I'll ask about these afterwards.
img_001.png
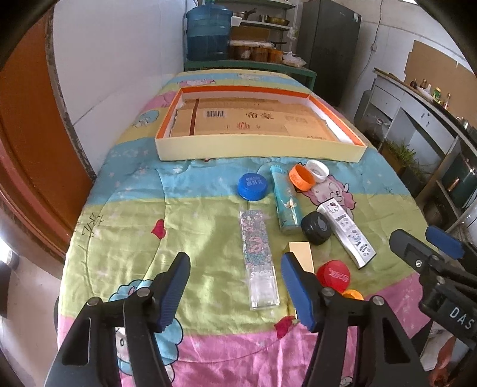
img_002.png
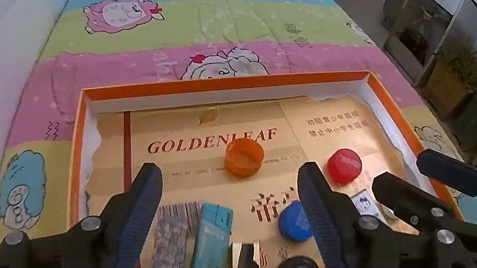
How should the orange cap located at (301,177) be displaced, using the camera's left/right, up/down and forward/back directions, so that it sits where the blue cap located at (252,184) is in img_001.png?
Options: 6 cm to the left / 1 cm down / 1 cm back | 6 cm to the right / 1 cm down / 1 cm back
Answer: 6 cm to the left / 1 cm down / 1 cm back
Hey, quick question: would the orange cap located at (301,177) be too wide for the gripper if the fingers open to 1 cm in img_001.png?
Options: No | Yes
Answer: Yes
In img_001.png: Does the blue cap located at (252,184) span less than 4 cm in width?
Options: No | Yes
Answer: Yes
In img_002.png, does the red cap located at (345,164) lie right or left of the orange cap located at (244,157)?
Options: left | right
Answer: right
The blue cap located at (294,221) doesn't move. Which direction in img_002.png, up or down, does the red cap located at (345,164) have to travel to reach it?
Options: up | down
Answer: down
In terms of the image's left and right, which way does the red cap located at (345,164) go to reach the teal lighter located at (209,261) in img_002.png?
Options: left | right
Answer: left
